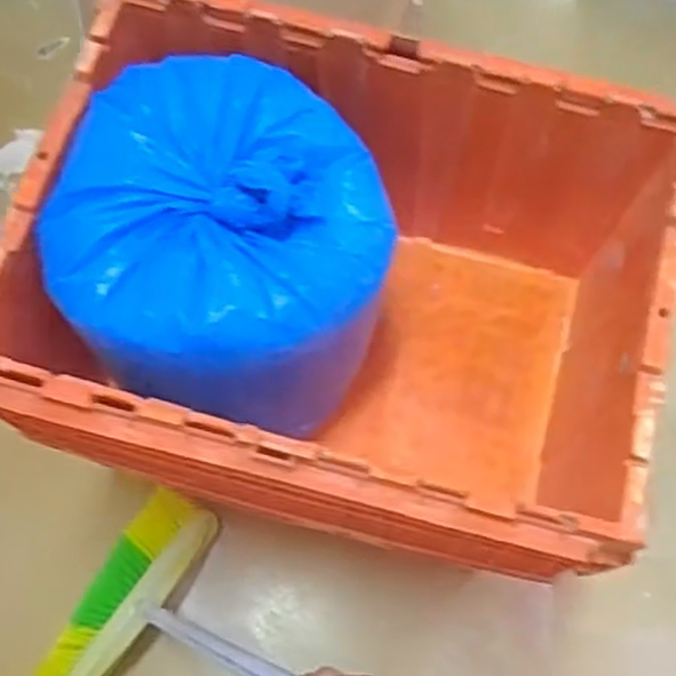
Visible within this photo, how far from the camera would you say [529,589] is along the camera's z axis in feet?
4.195

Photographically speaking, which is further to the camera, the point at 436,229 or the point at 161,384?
the point at 436,229

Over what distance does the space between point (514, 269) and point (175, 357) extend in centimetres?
52.1

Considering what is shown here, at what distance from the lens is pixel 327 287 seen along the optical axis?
2.543 ft

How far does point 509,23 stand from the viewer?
214.0 cm

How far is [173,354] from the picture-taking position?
0.739 m

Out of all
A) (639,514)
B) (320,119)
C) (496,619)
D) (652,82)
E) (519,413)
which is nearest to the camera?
(639,514)

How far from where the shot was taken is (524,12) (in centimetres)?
210.4

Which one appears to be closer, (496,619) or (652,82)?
(496,619)

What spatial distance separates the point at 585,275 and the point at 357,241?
0.377m

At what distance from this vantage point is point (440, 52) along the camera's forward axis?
85.4 cm

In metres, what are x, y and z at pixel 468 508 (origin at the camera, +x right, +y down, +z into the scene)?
(0.104, 0.136, 0.689)

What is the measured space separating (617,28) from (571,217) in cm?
104.9

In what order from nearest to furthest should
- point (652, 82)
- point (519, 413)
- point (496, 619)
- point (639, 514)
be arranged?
point (639, 514)
point (519, 413)
point (496, 619)
point (652, 82)

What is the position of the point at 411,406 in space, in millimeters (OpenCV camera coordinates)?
(90, 84, 1064)

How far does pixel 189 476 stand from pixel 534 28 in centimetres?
168.2

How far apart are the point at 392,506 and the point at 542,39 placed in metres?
1.680

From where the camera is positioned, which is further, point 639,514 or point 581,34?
point 581,34

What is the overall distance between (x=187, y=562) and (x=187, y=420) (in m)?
0.580

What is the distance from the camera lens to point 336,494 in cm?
70.2

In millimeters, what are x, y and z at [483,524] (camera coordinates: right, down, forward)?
(116, 149, 691)

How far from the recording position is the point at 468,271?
1110 millimetres

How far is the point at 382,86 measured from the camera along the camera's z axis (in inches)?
35.58
